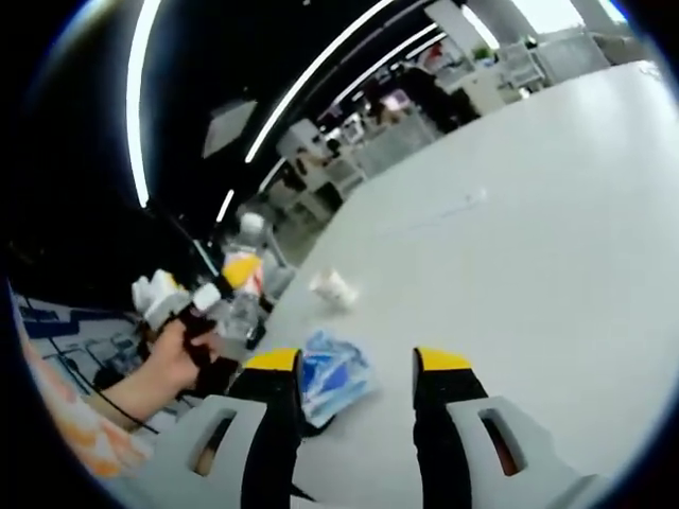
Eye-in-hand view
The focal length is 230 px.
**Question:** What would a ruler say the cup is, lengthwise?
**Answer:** Roughly 0.102 m.

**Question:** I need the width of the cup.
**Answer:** Maybe 0.056 m.

